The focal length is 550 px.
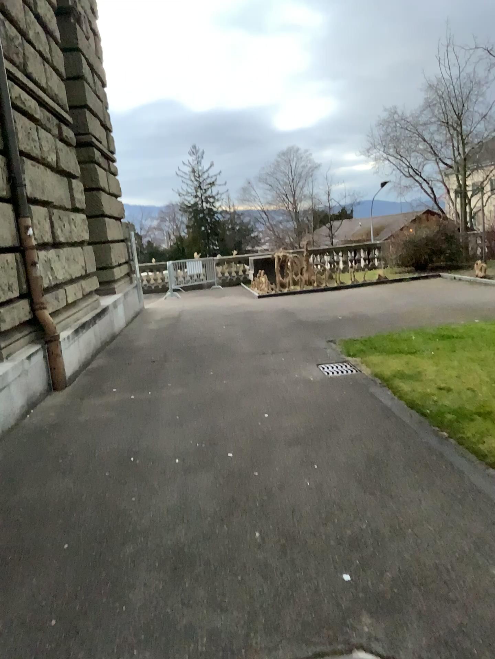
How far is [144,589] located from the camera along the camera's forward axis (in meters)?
2.48

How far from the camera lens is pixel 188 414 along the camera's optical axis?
4957 mm

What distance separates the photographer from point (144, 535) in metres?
2.94

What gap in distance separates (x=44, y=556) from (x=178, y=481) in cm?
100

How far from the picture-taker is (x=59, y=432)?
4.67 m

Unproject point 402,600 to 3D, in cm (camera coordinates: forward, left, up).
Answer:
(229, -65, -116)

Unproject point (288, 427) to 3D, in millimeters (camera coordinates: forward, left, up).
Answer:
(4480, -346, -859)

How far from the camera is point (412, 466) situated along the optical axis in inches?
141

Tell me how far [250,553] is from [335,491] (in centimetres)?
80

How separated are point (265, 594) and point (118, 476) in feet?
5.34

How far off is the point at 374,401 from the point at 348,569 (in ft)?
8.42

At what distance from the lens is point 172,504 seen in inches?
129

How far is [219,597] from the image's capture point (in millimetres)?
2396

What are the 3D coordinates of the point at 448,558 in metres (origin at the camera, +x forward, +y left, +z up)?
(2.56, -0.94, -1.10)

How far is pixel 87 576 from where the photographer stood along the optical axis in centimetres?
259

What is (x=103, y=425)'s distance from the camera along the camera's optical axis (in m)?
4.80
